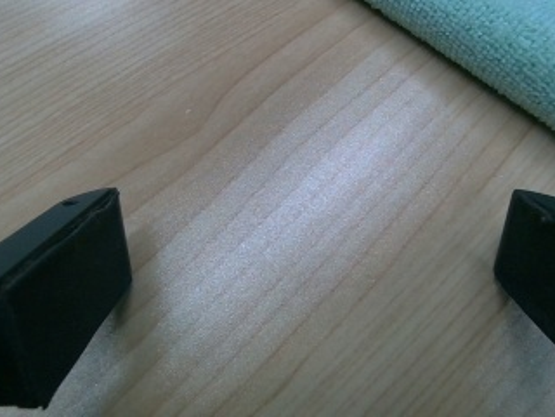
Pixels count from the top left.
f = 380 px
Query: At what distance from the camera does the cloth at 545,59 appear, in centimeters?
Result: 10.2 cm
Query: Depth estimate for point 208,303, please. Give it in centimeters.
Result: 9.4 cm
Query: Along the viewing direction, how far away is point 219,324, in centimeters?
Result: 9.2 cm
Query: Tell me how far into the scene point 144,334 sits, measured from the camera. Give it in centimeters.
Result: 9.1 cm
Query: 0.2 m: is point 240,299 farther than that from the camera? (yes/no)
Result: no
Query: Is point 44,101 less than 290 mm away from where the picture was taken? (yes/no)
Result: yes
